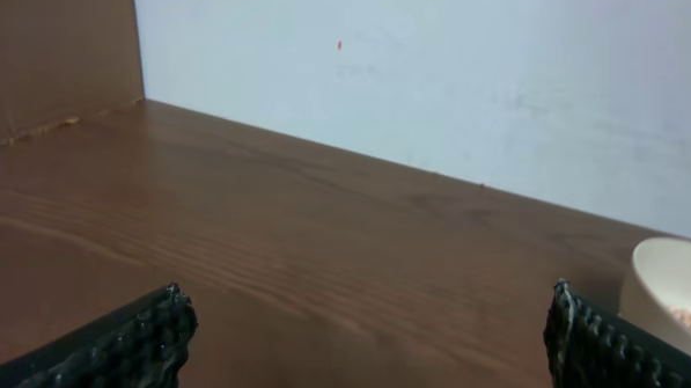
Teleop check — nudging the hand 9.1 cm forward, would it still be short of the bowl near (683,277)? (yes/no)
yes
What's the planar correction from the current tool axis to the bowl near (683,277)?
You'd move 29.4 cm to the right and 16.6 cm down.
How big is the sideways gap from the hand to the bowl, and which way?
29.4 cm to the right, roughly.
